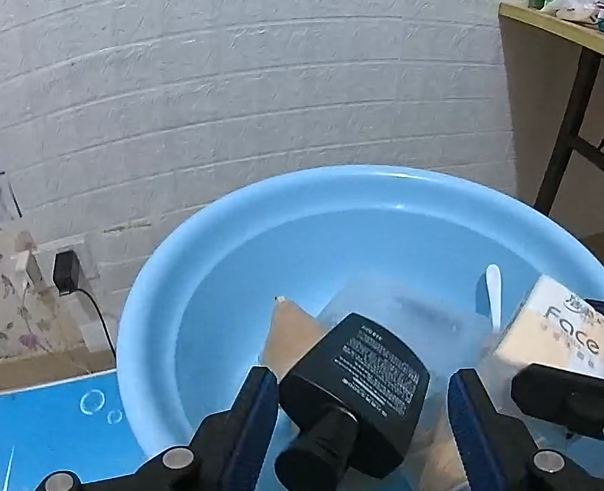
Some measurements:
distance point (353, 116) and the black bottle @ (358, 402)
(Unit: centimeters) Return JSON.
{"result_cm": 62.3}
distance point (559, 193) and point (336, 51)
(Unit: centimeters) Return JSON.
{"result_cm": 76.0}
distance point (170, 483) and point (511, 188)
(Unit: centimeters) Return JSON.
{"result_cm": 101.2}
